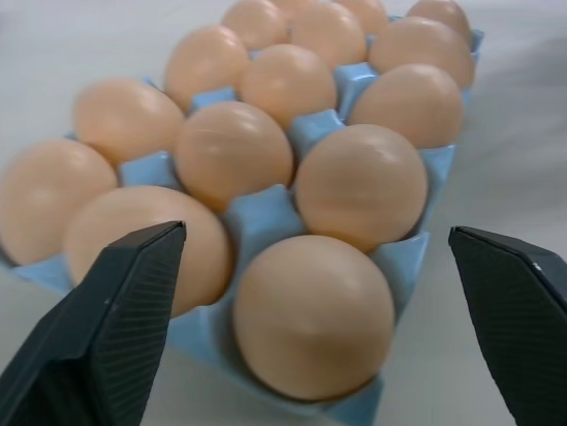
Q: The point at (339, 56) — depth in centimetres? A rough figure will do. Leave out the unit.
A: 19
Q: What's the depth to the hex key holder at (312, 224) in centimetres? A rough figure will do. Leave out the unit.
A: Not in the image
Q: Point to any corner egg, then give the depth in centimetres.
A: (313, 314), 9 cm
